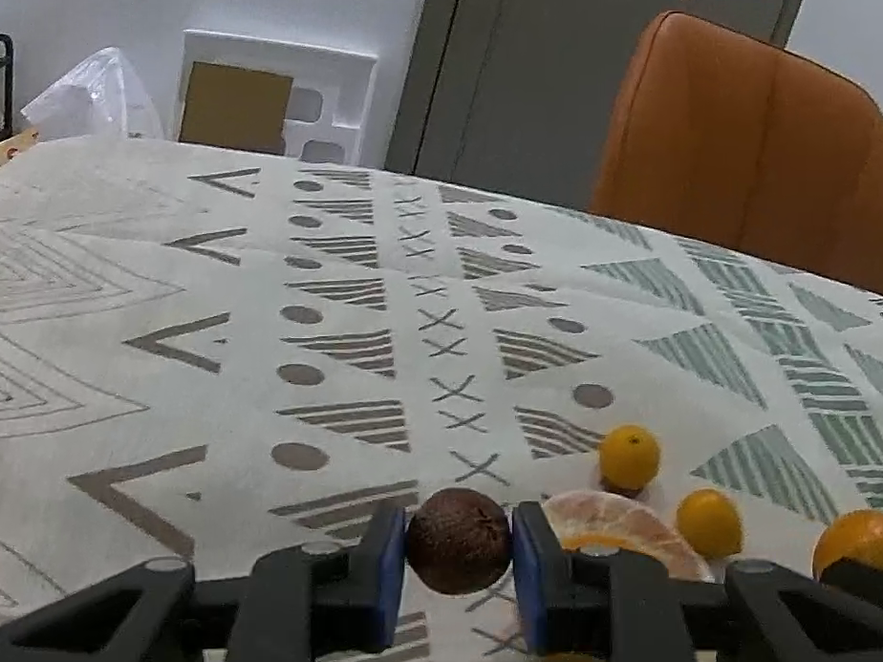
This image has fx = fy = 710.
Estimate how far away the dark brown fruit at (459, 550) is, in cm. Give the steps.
Actual size: about 2.1 cm
Opposite edges: (459, 487), (459, 595)
Size in pixels = 595 - 487 = 108 px
Depth = focal length * actual size / size in pixels = 710 * 2.1 / 108 = 13.8 cm
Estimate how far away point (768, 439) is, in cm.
31.8
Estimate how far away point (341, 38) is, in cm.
150.7
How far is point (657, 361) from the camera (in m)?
0.34
